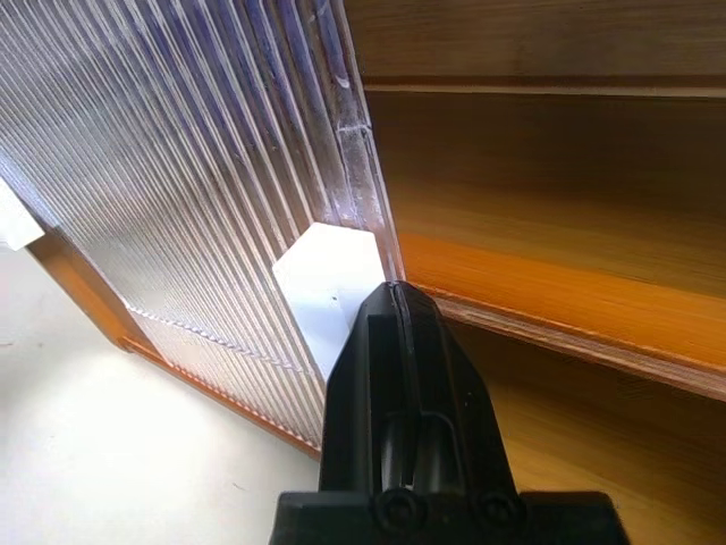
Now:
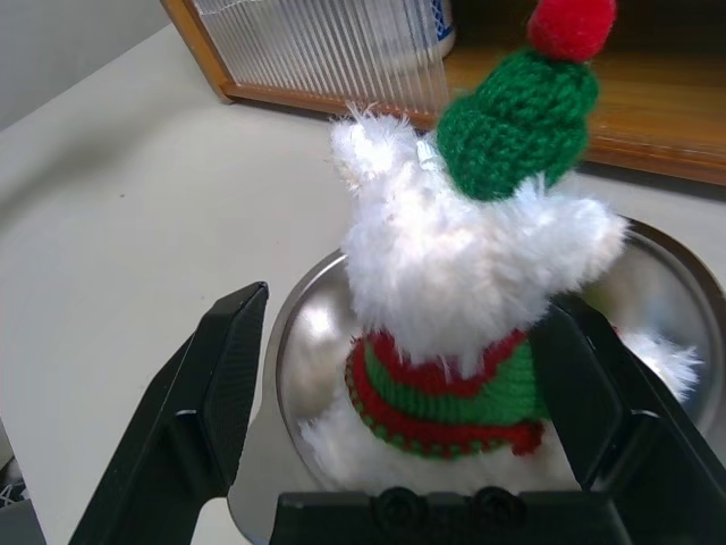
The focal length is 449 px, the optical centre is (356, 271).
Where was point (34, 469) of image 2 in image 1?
out of view
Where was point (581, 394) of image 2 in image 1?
on the gripper
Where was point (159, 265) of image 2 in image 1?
out of view
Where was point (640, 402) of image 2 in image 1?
on the gripper
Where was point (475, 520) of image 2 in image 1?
on the gripper
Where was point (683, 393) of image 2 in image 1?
out of view
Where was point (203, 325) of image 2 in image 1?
on the gripper
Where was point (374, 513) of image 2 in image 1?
on the gripper
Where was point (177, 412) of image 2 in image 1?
on the gripper
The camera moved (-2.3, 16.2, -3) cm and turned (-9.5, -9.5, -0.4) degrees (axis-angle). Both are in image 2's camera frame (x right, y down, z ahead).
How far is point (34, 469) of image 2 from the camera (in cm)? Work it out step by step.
Same point in image 1: out of view, so can't triangulate
Depth ≈ 23.8 cm
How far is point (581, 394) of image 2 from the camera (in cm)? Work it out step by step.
Same point in image 1: it moves with the camera, so can't triangulate
Depth ≈ 7.9 cm
